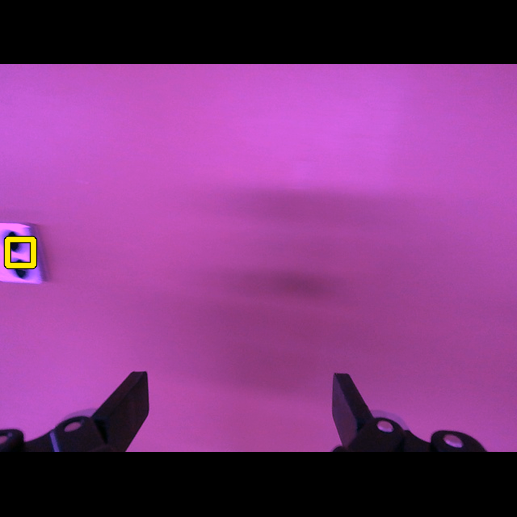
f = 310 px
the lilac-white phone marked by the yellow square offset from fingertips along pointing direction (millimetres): 272
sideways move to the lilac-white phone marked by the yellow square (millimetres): 324 to the left
